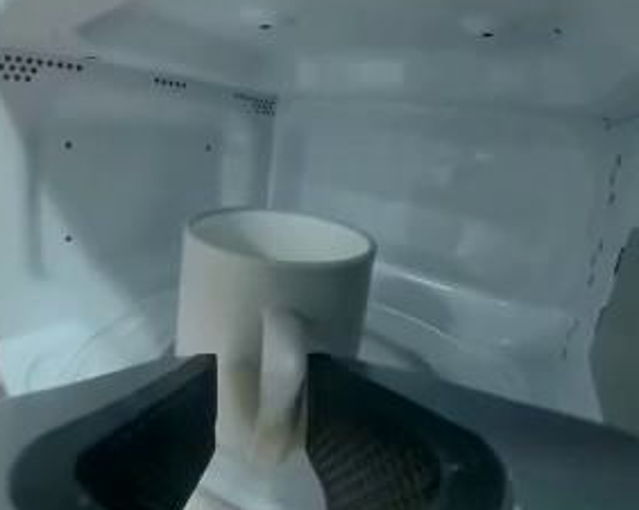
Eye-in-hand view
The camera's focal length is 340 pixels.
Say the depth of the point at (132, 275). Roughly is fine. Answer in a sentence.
It's 24 cm away.
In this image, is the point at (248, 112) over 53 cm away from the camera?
Nope.
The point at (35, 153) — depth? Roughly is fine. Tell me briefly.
About 15 cm from the camera.
